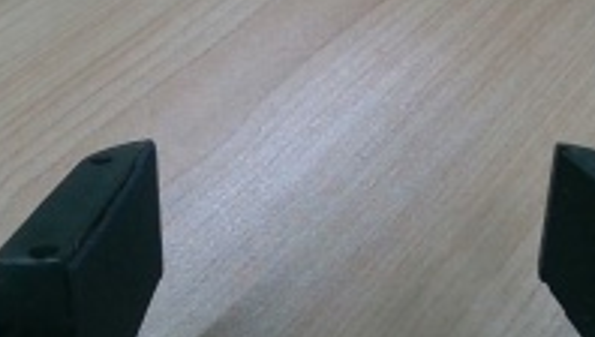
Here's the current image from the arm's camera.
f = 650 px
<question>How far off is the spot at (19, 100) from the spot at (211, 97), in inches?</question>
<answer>1.7 in</answer>
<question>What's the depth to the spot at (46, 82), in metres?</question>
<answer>0.147 m</answer>
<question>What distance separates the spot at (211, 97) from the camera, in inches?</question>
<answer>5.8 in</answer>
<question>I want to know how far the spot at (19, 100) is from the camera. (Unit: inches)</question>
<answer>5.7 in</answer>
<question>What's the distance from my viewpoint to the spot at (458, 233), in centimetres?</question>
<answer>12.9 cm</answer>
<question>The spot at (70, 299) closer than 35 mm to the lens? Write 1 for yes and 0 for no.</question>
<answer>0</answer>
